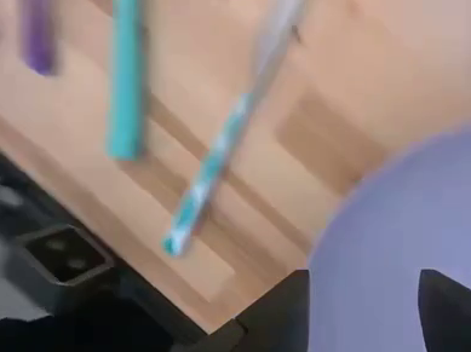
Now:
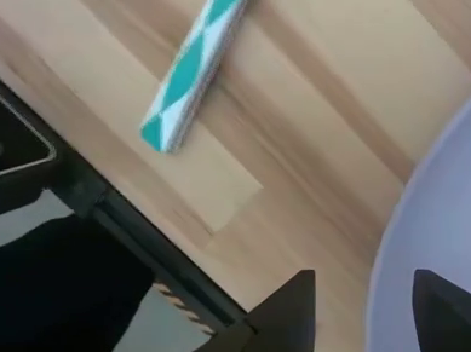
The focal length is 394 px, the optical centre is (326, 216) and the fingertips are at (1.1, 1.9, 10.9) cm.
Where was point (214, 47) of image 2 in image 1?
[206, 197]
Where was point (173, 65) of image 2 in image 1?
[178, 206]
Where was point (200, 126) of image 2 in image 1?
[197, 239]
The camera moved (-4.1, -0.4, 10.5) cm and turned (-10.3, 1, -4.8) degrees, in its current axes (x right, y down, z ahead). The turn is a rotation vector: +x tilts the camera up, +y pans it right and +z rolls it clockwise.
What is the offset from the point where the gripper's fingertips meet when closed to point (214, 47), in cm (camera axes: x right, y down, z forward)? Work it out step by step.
In image 1: (206, 197)
Lens distortion: small
Without the rotation = (206, 197) rotated by (10.3, -1, 4.8) degrees = (200, 114)
Disparity in y = 114 - 47 = 67 px
Pixels from centre = 114 - 216 = -102 px
Depth = (focal length * move down - pixels from centre * move ahead) / disparity = (394 * (-0.4) - (-102) * 10.5) / 67 = (-157.6 - (-1071)) / 67 = 913.4 / 67 = 13.6 cm
Right of the camera = (x - centre x) * depth / focal length = (214 - 326) * 13.6 / 394 = -3.9 cm
Down from the camera = (y - centre y) * depth / focal length = (47 - 216) * 13.6 / 394 = -5.8 cm
From the fingertips = (right, down, depth) - fingertips = (-3.9, -5.8, 13.6) - (1.1, 1.9, 10.9) = (-5.0, -7.7, 2.7) cm
Between the fingers? no
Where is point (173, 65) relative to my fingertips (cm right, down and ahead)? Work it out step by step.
In image 1: (178, 206)
Lens distortion: small
Without the rotation = (178, 206) rotated by (10.3, -1, 4.8) degrees = (171, 121)
Disparity in y = 121 - 65 = 56 px
Pixels from centre = 121 - 216 = -95 px
Depth = (focal length * move down - pixels from centre * move ahead) / disparity = (394 * (-0.4) - (-95) * 10.5) / 56 = (-157.6 - (-997.5)) / 56 = 839.9 / 56 = 15.0 cm
Right of the camera = (x - centre x) * depth / focal length = (173 - 326) * 15.0 / 394 = -5.8 cm
Down from the camera = (y - centre y) * depth / focal length = (65 - 216) * 15.0 / 394 = -5.7 cm
From the fingertips = (right, down, depth) - fingertips = (-5.8, -5.7, 15.0) - (1.1, 1.9, 10.9) = (-6.9, -7.6, 4.1) cm
Between the fingers? no
